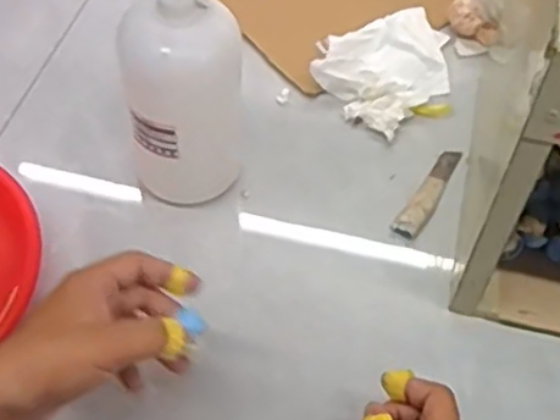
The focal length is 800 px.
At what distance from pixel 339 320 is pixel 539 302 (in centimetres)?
16.4

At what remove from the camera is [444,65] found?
0.806 m

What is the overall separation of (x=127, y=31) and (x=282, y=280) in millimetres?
231

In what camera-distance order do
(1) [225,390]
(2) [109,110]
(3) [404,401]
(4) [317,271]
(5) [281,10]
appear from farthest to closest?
(5) [281,10] > (2) [109,110] > (4) [317,271] > (1) [225,390] > (3) [404,401]

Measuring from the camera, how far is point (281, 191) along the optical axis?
71.0cm

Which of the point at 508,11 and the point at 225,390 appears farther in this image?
the point at 508,11

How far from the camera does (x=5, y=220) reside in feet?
2.149

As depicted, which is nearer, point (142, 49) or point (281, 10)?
point (142, 49)

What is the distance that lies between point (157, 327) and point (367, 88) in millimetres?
369

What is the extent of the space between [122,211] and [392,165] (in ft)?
0.803

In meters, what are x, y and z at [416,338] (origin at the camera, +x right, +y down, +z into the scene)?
(0.108, 0.101, 0.624)

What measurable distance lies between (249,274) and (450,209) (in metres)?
0.190

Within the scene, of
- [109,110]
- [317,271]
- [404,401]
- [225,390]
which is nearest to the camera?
[404,401]

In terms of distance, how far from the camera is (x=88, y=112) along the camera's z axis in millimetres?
745

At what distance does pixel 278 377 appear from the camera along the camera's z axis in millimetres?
610

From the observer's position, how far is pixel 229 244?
0.678 meters

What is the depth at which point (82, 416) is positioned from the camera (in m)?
0.585

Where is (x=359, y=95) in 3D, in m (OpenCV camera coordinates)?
(0.077, -0.110, 0.766)

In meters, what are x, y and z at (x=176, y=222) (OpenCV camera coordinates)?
(-0.087, 0.011, 0.683)

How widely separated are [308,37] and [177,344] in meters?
0.434

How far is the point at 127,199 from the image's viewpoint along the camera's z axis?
690mm

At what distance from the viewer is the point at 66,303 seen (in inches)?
19.45
